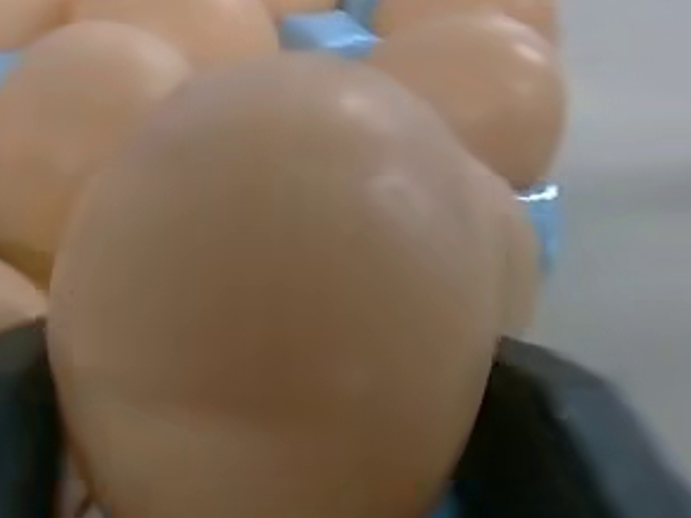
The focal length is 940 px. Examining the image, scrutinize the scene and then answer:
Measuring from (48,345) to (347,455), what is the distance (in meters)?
0.031

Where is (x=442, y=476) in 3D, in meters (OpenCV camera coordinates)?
(0.008, 0.019, 0.084)

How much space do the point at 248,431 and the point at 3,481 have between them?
0.020 meters

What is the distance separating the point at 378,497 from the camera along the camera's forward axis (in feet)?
0.261

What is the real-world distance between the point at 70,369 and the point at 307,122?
30 mm

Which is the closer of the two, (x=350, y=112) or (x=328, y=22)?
(x=350, y=112)

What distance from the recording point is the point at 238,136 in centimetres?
7.8

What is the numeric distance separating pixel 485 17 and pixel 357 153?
0.112 m

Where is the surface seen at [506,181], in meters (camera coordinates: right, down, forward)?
(0.027, -0.013, 0.171)

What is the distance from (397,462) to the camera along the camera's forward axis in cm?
7.9

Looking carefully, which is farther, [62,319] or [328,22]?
[328,22]

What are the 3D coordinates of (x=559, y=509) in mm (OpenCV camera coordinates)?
(16, 19, 75)

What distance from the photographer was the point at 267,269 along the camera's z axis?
0.246 feet

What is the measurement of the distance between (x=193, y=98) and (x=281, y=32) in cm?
11.5

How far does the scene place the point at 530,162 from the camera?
17.4cm

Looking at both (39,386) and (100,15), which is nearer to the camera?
(39,386)

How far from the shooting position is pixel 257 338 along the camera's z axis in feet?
0.247

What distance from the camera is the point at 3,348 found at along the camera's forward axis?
90 mm

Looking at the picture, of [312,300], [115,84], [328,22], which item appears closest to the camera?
[312,300]

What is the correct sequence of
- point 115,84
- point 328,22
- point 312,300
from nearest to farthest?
point 312,300 → point 115,84 → point 328,22

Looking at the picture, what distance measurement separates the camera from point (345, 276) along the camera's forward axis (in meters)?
0.076

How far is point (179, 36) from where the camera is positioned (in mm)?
167
